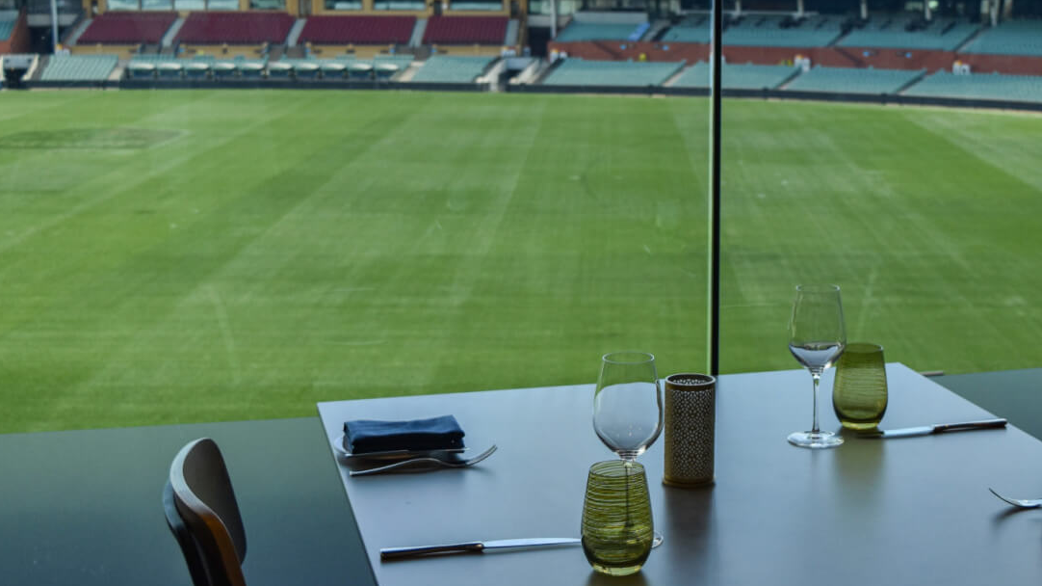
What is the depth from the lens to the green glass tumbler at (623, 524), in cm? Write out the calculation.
Edge pixels: (605, 460), (624, 575)
Physical span parallel to the image plane ≈ 11.9 cm
Span in pixels = √((624 − 605)² + (575 − 460)²) = 117 px
Focal length ≈ 1260 px
Depth = focal length × physical span / span in pixels = 1260 × 11.9 / 117 = 128.2 cm
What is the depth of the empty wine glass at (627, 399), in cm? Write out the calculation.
Edge pixels: (627, 351), (627, 461)
Physical span parallel to the image plane ≈ 12.9 cm
Span in pixels = 461 − 351 = 110 px
Depth = focal length × physical span / span in pixels = 1260 × 12.9 / 110 = 147.8 cm
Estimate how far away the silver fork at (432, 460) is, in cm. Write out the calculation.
Edge pixels: (350, 472), (493, 454)
Physical span parallel to the image plane ≈ 19.0 cm
Span in pixels = √((493 − 350)² + (472 − 454)²) = 144 px
Depth = focal length × physical span / span in pixels = 1260 × 19.0 / 144 = 166.2 cm
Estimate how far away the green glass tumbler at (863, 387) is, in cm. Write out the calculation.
Edge pixels: (864, 342), (858, 433)
Physical span parallel to the image plane ≈ 12.9 cm
Span in pixels = √((864 − 858)² + (433 − 342)²) = 91 px
Depth = focal length × physical span / span in pixels = 1260 × 12.9 / 91 = 178.6 cm
